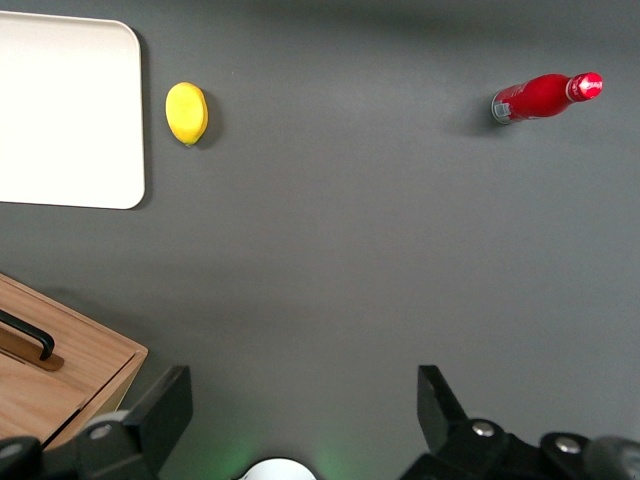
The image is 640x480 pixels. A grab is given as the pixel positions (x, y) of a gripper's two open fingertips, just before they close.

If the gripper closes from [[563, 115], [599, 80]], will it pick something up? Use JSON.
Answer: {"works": true}

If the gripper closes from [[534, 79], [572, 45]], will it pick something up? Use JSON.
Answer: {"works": false, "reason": "misses"}

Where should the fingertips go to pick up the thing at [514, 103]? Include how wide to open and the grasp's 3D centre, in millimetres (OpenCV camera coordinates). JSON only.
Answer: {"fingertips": [[570, 123], [572, 55]], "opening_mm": 73, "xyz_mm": [279, -170, 431]}

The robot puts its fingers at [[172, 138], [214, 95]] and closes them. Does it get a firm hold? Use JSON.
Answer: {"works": true}

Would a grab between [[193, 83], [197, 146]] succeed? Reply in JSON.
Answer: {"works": true}

